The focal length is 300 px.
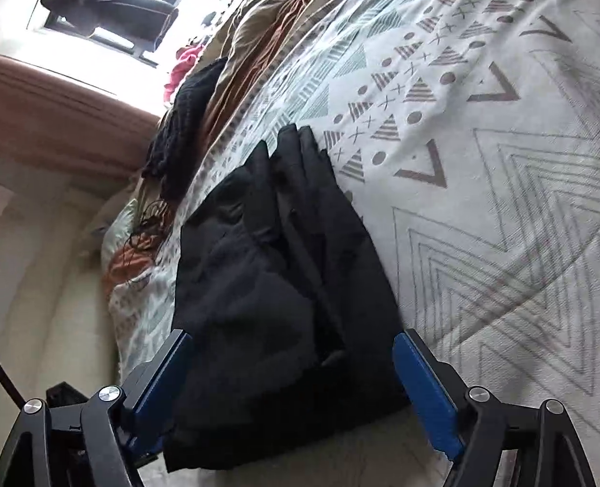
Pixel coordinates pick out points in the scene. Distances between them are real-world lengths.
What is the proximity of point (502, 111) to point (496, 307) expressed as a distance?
0.429 feet

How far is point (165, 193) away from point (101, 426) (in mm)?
986

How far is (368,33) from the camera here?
0.352 m

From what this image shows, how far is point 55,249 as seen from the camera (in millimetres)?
1253

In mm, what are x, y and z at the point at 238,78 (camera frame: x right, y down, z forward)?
(-182, -504, 793)

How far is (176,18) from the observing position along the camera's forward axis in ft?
4.833

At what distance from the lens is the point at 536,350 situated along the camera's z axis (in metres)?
0.106

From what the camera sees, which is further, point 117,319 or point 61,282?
point 61,282

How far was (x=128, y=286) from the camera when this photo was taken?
0.986 m

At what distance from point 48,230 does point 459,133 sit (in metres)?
1.932

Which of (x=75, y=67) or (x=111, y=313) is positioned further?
(x=75, y=67)

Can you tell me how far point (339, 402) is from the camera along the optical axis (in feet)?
0.567

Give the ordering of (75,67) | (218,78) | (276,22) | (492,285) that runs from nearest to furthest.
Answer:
(492,285) < (276,22) < (218,78) < (75,67)

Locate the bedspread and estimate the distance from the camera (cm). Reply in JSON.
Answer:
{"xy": [502, 211], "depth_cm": 14.5}

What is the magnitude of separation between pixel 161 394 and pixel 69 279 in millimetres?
1616

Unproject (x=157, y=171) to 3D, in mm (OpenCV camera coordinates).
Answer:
(-589, -307, 1118)

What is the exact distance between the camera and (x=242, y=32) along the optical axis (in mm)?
821

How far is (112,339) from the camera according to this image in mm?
1145

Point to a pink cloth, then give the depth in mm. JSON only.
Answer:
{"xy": [182, 68], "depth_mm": 1421}

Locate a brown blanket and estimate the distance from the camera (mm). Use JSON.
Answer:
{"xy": [248, 58], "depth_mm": 780}
